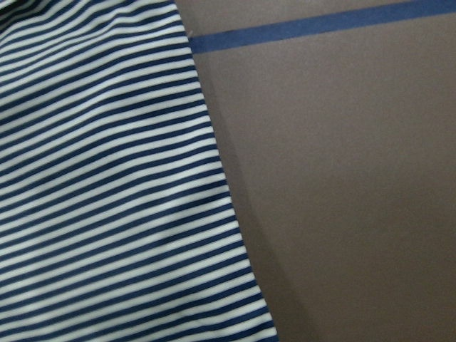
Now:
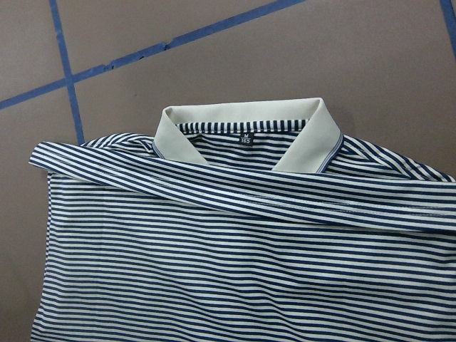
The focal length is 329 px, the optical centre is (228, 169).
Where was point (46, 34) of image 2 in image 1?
out of view
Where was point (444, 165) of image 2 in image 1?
out of view
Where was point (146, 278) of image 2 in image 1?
out of view
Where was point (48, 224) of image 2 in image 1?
out of view
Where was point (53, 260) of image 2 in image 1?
out of view
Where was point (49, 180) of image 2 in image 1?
out of view
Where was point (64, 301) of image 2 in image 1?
out of view
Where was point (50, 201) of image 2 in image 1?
out of view
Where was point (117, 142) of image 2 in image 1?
out of view
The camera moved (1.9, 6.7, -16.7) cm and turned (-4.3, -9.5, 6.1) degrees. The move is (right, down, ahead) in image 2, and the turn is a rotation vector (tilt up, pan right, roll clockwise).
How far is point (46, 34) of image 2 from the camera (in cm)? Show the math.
In image 1: out of view, so can't triangulate
Depth ≈ 39.4 cm
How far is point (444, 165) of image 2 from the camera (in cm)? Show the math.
In image 1: out of view, so can't triangulate
Depth ≈ 29.0 cm
